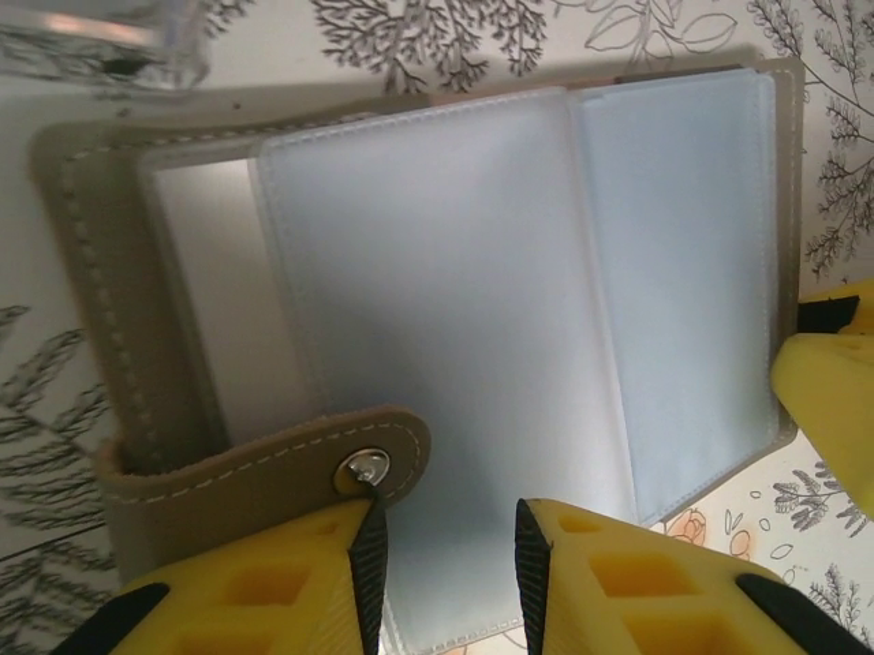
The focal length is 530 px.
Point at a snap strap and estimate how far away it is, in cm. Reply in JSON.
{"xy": [361, 468], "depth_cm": 8.3}
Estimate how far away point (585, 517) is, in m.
0.080
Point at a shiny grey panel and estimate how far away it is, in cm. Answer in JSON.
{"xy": [205, 300], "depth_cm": 7.5}
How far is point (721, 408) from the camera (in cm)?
12.9
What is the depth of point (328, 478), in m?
0.080
